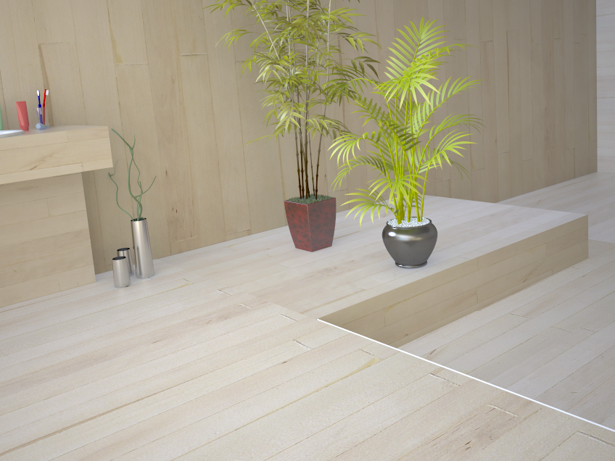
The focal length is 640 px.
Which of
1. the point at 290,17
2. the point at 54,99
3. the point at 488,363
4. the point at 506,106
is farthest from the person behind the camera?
the point at 506,106

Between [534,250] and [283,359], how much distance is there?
1820 millimetres

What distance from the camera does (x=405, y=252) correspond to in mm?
2938

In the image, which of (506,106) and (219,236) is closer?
(219,236)

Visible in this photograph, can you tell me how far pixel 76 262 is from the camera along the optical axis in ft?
10.2

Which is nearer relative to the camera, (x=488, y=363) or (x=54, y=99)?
(x=488, y=363)

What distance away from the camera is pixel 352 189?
438cm

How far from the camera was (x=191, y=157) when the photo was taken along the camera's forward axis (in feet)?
11.7

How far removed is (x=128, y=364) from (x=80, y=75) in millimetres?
1589

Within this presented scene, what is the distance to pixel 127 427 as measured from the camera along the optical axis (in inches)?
71.8

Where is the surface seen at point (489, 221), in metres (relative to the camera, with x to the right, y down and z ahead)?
(1.06, -0.05, 3.76)

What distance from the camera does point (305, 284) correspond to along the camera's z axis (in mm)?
2902

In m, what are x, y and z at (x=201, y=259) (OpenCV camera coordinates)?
(-0.57, 0.15, 3.45)

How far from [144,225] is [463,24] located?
3.10 metres

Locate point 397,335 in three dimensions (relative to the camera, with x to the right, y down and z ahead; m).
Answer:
(0.38, 0.45, 2.80)

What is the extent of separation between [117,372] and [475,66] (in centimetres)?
393

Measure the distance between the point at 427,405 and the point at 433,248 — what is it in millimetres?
1267

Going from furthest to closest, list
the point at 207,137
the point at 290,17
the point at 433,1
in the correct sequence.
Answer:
the point at 433,1 → the point at 207,137 → the point at 290,17

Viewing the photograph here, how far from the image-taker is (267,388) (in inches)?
78.0

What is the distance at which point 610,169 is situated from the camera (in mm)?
6411

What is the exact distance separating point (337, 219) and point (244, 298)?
57.1 inches

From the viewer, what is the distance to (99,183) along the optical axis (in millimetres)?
3260
